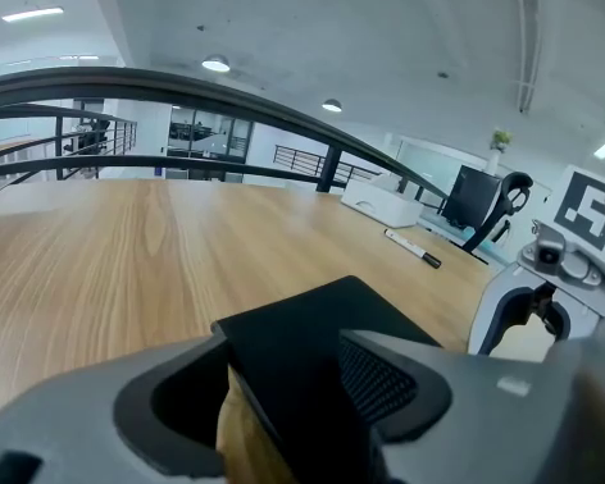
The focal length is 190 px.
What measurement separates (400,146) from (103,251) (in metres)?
7.699

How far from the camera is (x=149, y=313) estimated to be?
110 millimetres

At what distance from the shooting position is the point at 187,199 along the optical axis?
31.1 centimetres

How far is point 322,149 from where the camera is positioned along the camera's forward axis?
6.265 meters

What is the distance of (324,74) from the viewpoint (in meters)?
4.189

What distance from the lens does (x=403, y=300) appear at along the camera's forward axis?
22.4 centimetres

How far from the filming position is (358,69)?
3.691 m

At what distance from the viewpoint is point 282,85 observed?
4.850 m

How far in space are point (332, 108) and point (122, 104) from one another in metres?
5.446

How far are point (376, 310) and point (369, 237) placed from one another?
11.17 inches

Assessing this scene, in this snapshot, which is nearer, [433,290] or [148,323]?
[148,323]

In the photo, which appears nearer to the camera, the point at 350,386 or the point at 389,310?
the point at 350,386

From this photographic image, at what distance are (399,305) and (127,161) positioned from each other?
679 millimetres

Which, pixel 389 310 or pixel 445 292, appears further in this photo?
pixel 445 292

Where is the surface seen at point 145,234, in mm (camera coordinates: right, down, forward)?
(-182, -8, 184)

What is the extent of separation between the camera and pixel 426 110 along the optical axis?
151.33 inches

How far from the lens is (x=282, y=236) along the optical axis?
0.937ft

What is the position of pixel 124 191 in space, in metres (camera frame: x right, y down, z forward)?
(-0.325, -0.094, 0.267)

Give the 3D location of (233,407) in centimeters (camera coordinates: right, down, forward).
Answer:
(-3.5, 8.9, 8.1)

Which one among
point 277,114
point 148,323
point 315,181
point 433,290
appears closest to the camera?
point 148,323

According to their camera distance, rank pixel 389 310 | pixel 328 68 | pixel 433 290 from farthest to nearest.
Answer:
pixel 328 68, pixel 433 290, pixel 389 310

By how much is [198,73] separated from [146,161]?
21.111 ft

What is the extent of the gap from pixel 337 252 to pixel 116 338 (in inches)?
10.71
